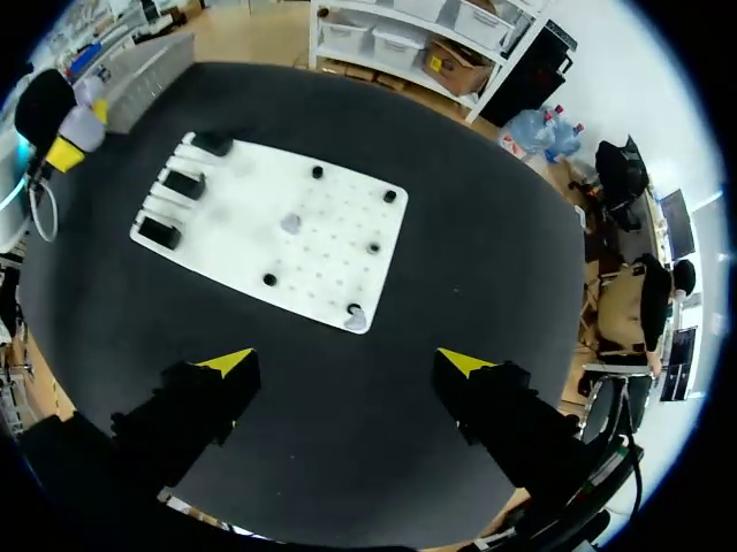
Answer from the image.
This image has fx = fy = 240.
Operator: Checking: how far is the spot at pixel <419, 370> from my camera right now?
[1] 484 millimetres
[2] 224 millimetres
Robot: [2] 224 millimetres
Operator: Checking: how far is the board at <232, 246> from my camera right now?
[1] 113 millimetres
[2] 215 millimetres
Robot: [2] 215 millimetres
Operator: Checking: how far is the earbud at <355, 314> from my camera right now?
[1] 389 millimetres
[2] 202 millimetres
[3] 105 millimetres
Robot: [2] 202 millimetres
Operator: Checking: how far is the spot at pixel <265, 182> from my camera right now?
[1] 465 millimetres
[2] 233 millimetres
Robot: [2] 233 millimetres
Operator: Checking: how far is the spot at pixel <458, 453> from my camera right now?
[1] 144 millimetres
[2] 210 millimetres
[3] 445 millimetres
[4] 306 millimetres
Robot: [2] 210 millimetres
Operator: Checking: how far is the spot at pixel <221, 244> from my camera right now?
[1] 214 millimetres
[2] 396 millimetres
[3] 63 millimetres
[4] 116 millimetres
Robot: [1] 214 millimetres
